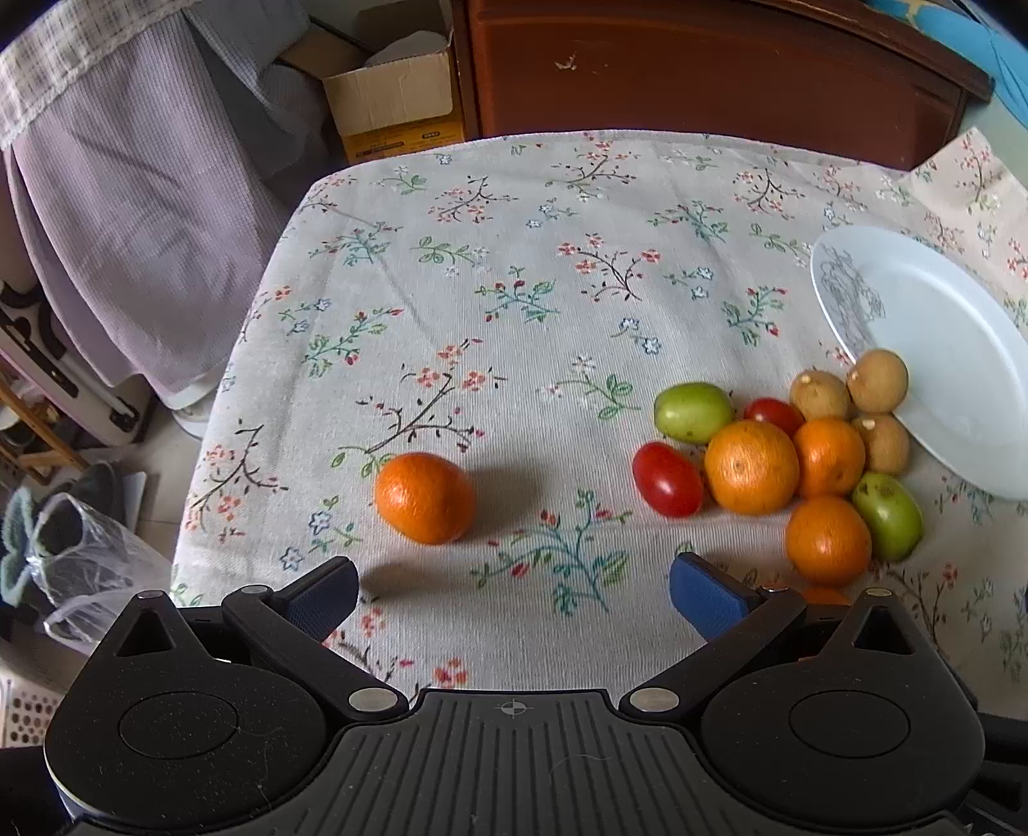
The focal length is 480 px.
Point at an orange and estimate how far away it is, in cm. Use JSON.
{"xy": [423, 494], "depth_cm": 14.6}
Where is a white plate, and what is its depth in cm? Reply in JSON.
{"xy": [886, 291], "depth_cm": 21.9}
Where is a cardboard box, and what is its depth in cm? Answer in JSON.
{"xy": [394, 109], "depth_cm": 37.4}
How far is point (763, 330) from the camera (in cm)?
21.1
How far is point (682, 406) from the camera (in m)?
0.17
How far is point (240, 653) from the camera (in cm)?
8.1
